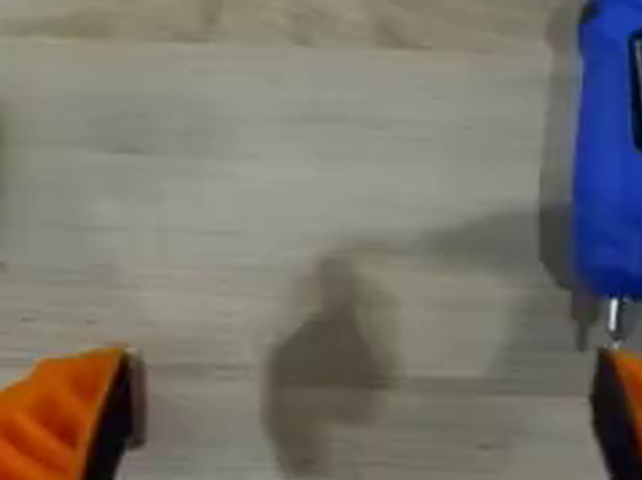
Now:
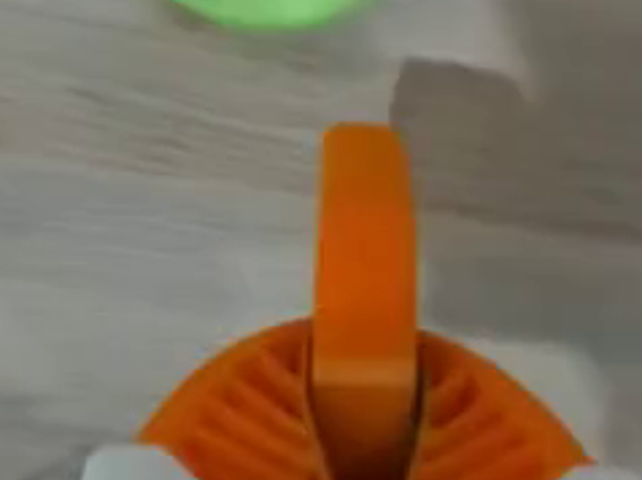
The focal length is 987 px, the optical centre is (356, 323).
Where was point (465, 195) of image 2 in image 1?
[20, 354]
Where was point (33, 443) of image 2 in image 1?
out of view
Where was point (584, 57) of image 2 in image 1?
[90, 246]
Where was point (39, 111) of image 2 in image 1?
out of view
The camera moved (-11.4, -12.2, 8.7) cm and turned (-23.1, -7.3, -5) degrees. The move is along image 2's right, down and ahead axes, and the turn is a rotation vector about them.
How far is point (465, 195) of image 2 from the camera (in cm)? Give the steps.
In image 1: (20, 354)
Lens distortion: small
With the camera's turn undone = (20, 354) rotated by (23.1, 7.3, 5) degrees = (153, -82)
Parallax in x = 153 - 465 = -312 px
Pixels from centre = 153 - 356 = -203 px
Depth = (focal length * move right - pixels from centre * move ahead) / parallax = (987 * (-11.4) - (-203) * 8.7) / (-312) = (-11251.8 - (-1766.1)) / (-312) = -9485.7 / (-312) = 30.4 cm
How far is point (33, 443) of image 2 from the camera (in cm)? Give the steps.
In image 1: out of view, so can't triangulate
Depth: about 37.8 cm
